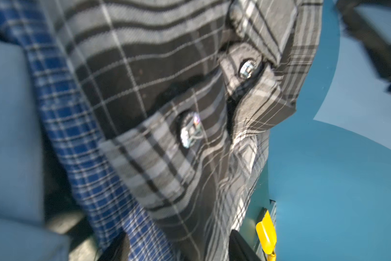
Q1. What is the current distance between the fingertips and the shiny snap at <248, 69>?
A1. approximately 95mm

